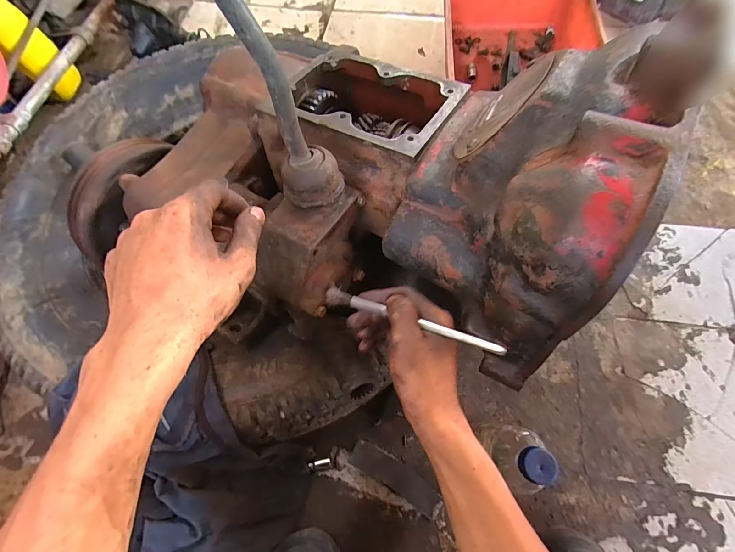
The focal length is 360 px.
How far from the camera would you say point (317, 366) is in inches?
17.50

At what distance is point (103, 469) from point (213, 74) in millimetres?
480

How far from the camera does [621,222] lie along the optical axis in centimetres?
19.1

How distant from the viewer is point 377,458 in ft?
1.804

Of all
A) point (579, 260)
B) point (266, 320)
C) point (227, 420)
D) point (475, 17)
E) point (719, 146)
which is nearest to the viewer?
point (579, 260)

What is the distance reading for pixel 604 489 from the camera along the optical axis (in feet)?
1.724

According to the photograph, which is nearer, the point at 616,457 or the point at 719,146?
the point at 616,457

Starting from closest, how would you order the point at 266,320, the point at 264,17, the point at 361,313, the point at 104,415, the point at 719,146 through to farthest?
the point at 104,415 → the point at 361,313 → the point at 266,320 → the point at 719,146 → the point at 264,17

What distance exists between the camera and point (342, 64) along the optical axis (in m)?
0.468

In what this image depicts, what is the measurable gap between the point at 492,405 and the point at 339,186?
428 millimetres

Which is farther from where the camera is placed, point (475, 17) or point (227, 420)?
point (475, 17)

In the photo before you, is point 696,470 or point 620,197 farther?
point 696,470

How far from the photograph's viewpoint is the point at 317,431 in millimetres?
575

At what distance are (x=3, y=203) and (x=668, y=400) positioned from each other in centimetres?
106.9

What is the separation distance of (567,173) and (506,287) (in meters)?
0.088

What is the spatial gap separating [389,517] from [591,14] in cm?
99.4

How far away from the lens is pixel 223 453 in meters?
0.427

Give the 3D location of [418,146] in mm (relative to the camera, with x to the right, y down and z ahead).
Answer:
(51, -130, 365)

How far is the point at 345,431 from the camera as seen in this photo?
57.7cm

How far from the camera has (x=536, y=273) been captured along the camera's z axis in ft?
0.734

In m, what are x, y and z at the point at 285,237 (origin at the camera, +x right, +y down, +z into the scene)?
(-0.080, -0.038, 0.353)

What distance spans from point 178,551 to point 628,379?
698 millimetres

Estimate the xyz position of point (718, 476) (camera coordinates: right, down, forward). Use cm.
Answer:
(50.7, 29.0, 52.5)
